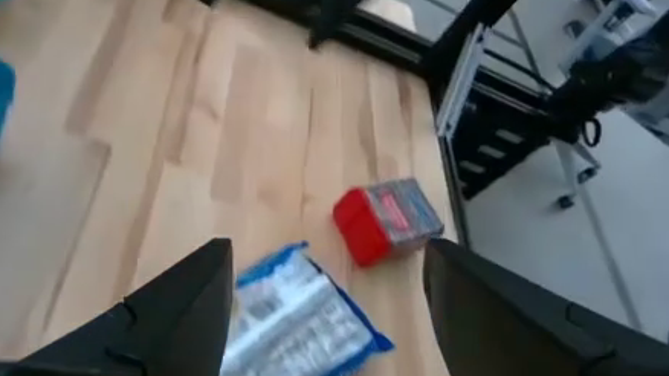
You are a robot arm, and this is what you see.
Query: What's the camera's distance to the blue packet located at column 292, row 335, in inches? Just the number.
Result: 13.6
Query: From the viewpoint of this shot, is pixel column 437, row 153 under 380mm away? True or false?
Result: false
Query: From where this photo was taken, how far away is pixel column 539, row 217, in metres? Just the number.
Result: 2.271
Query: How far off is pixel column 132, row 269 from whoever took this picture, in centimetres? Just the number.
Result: 34.7
